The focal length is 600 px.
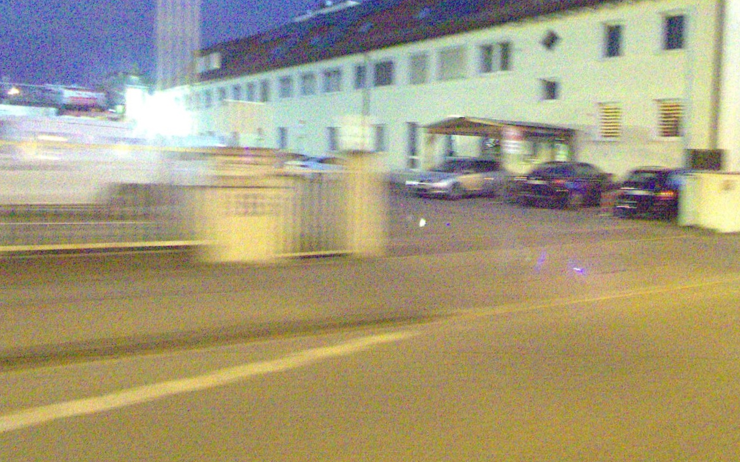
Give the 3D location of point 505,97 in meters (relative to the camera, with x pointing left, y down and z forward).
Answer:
(-5.98, -5.69, 26.58)

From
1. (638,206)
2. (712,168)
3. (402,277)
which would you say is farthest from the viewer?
(638,206)

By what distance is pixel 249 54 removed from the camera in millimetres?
48845

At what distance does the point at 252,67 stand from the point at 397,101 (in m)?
17.4

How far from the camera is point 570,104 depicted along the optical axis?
24.1 meters

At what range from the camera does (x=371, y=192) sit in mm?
8906

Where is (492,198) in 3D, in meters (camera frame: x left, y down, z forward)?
(-4.61, -1.21, 22.90)

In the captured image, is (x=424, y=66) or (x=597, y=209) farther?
(x=424, y=66)

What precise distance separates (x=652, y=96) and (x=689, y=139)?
2.01m

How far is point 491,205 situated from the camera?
65.5 feet

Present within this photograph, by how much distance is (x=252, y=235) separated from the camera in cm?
798

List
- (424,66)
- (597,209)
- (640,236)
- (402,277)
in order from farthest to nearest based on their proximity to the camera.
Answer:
1. (424,66)
2. (597,209)
3. (640,236)
4. (402,277)

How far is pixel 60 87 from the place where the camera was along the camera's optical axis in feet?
198

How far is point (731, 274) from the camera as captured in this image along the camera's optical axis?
10.2 meters

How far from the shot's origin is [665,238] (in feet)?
43.1

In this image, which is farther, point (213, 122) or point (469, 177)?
point (213, 122)

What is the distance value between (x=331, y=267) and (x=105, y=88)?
6850 cm

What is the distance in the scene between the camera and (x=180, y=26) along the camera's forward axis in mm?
7766

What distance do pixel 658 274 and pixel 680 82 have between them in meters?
14.0

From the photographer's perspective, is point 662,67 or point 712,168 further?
point 662,67

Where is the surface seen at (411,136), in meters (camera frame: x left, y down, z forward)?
(-2.16, -4.84, 31.83)

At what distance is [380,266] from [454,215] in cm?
736

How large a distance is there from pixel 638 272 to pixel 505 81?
1839 cm
